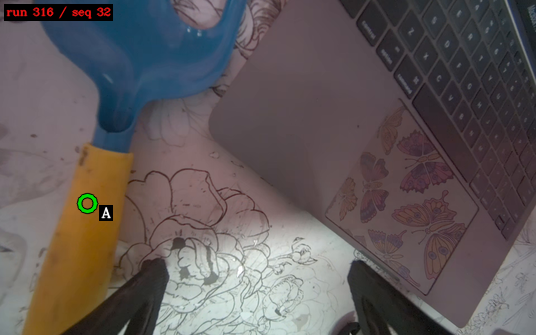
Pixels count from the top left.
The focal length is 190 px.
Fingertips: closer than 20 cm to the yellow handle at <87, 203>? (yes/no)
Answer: Yes
